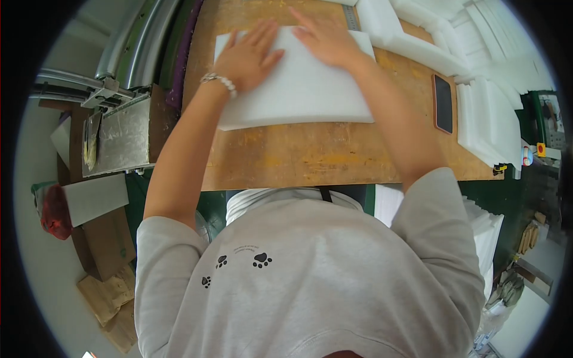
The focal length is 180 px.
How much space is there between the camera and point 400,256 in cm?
16.5

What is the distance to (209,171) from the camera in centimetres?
34.7

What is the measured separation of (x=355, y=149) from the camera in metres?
0.356

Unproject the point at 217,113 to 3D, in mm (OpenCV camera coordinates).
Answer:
(-106, -109, 227)

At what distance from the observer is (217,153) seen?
34.3cm

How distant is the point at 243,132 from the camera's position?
338 millimetres

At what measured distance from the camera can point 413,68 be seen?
1.066ft

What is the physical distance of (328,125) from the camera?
0.346 metres

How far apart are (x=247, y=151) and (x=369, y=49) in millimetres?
321

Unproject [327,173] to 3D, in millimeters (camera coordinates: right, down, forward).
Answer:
(68, -35, 360)

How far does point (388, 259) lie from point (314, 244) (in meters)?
0.084

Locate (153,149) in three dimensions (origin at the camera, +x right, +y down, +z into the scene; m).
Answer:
(-0.246, -0.072, 0.248)

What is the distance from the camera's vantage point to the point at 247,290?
15.0 centimetres

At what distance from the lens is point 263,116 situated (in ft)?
0.917

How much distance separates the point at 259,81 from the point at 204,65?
0.615 ft
